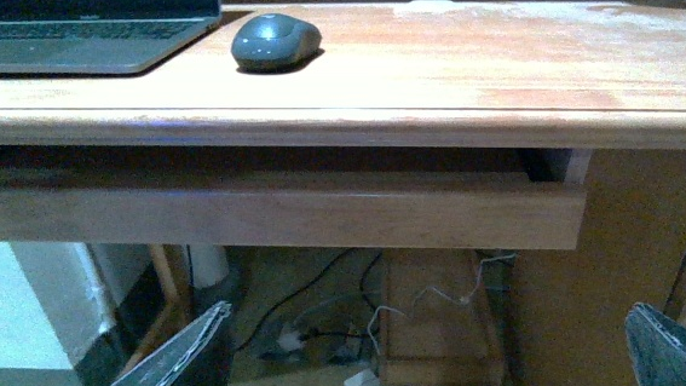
- Edge to edge, how wide is the mouse @ (272, 44)?
- About 4.8 cm.
- What would the mouse @ (272, 44) measure tip to tip?
- About 7.7 cm.
